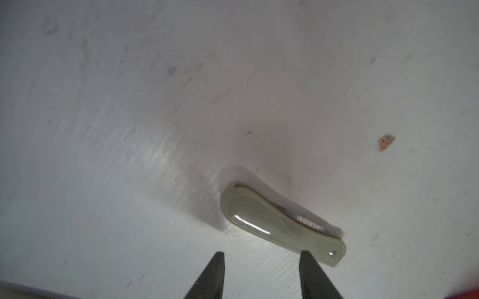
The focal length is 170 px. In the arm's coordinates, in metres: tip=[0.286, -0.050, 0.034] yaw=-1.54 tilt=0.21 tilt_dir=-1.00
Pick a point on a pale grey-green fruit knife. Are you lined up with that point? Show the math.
Pale grey-green fruit knife: pixel (275, 220)
Where the gripper would land: (244, 229)
Offset right in the image ≈ 0.018 m
Offset up in the image ≈ 0.010 m
Image right, in the arm's axes = (cos(yaw), sin(yaw)) = (cos(-1.54), sin(-1.54)) = (0.031, -1.000)
Image up, in the arm's axes = (-sin(yaw), cos(yaw)) = (1.000, 0.031)
Move = offset right · image right + offset up · image up = 0.018 · (0.031, -1.000) + 0.010 · (1.000, 0.031) = (0.011, -0.018) m
Target = tip + move = (0.286, -0.050) + (0.011, -0.018) = (0.297, -0.068) m
Distance to move = √(0.011² + (-0.018)²) = 0.021 m
Lined up (within 0.02 m)? 0.021 ≥ 0.02, so no
